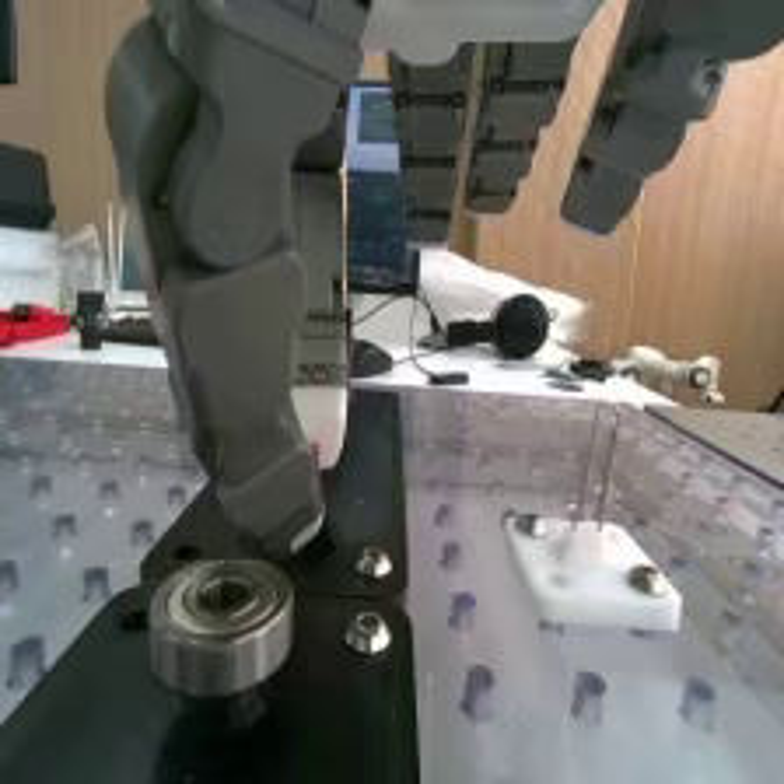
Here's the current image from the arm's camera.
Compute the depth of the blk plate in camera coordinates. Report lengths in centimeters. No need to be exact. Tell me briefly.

About 8 centimetres from the camera.

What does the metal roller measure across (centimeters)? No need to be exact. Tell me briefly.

Roughly 2 centimetres.

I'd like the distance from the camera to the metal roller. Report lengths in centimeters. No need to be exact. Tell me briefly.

Estimated at 8 centimetres.

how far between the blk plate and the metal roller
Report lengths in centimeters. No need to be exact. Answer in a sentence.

My estimate is 3 centimetres.

